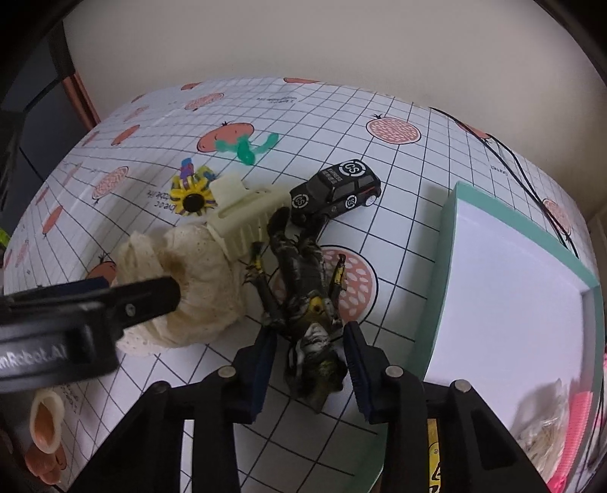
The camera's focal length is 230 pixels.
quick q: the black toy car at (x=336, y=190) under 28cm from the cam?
Yes
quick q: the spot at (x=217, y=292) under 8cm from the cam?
No
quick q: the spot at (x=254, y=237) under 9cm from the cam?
No
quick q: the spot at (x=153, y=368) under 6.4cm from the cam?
No
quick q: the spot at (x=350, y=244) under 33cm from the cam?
Yes
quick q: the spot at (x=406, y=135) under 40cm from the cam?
Yes
